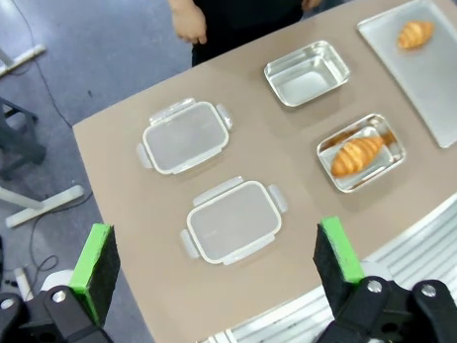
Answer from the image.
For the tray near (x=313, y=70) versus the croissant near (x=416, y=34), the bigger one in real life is the tray.
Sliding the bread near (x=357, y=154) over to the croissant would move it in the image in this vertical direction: up.
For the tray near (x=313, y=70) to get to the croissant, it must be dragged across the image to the right.
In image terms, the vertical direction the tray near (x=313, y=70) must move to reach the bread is down.
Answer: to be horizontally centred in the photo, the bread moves left.
